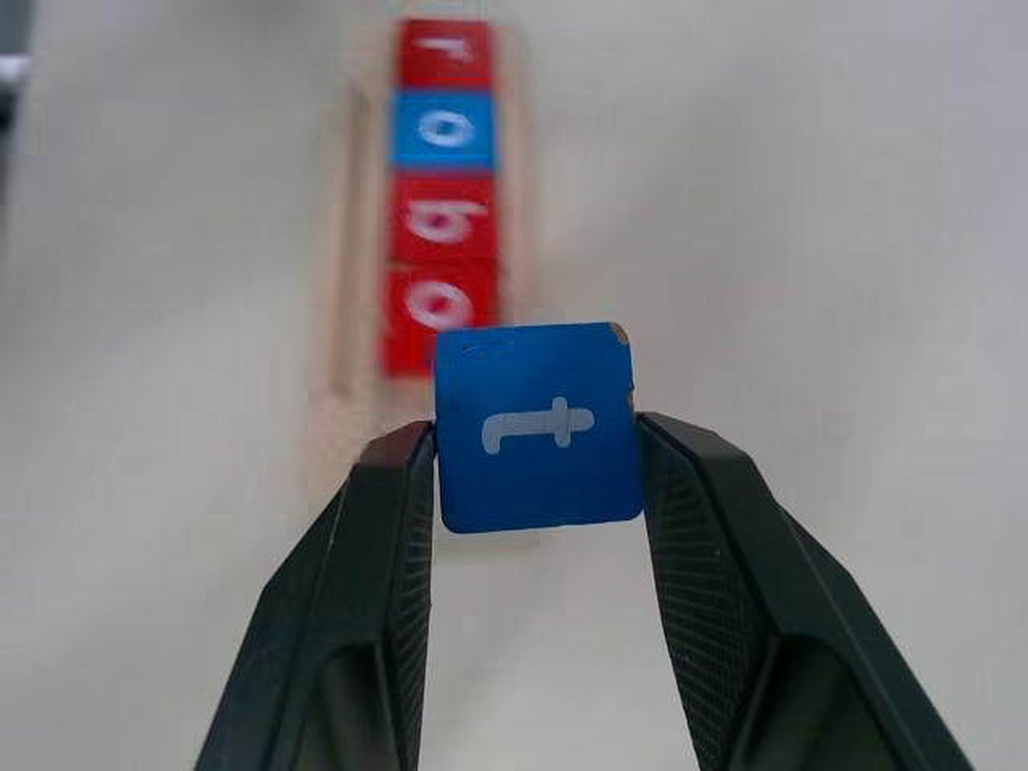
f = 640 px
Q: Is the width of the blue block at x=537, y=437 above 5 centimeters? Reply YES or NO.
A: NO.
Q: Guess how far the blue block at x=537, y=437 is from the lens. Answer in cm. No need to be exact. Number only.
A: 10
